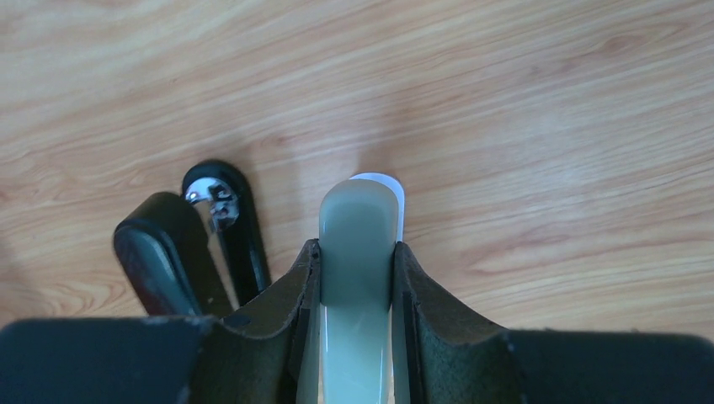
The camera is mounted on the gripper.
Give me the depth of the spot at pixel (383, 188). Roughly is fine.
Somewhere near 13cm.
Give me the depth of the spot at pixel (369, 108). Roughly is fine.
Somewhere near 16cm.
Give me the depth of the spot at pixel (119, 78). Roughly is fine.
Somewhere near 18cm.
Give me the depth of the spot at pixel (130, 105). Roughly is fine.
Somewhere near 18cm.
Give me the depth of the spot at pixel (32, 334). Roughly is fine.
Somewhere near 3cm.
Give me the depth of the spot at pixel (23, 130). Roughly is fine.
Somewhere near 20cm.
